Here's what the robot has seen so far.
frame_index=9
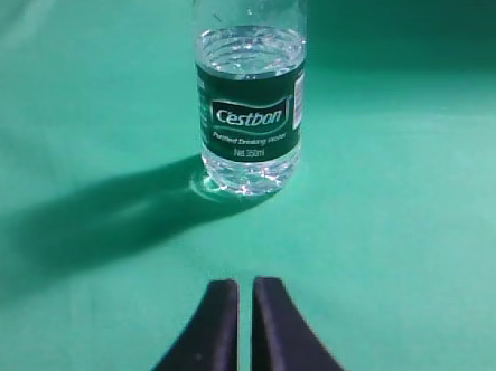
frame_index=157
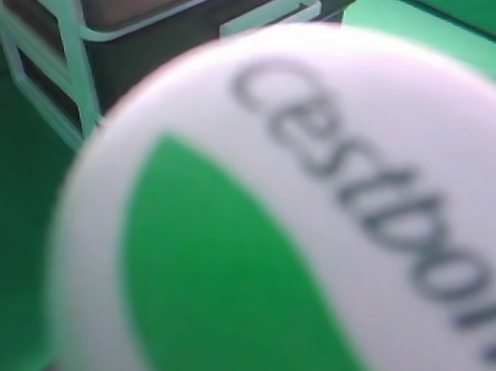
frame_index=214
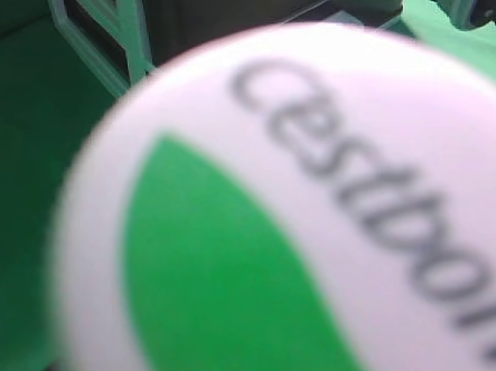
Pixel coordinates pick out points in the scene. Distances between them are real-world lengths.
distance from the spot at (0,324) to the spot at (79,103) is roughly 21 cm
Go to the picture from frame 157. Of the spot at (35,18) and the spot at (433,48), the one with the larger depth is the spot at (433,48).
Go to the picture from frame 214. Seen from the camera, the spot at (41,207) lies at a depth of 44 cm.
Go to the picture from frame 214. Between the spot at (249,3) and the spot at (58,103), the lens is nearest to the spot at (249,3).
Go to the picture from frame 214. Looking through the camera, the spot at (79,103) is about 50 cm away.
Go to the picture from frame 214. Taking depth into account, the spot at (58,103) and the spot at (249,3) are 20 cm apart.
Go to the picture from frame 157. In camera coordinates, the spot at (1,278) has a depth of 45 cm.
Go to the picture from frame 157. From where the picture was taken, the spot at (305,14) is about 51 cm away.
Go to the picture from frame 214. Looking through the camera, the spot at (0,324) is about 39 cm away.
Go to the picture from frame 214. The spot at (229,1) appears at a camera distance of 41 cm.
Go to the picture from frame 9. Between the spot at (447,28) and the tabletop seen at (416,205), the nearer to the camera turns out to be the tabletop seen at (416,205).
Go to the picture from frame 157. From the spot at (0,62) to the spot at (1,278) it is 27 cm.
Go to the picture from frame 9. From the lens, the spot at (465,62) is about 43 cm away.
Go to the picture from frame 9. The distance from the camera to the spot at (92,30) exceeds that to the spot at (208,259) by 20 cm.
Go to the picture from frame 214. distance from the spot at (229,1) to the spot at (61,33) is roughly 22 cm
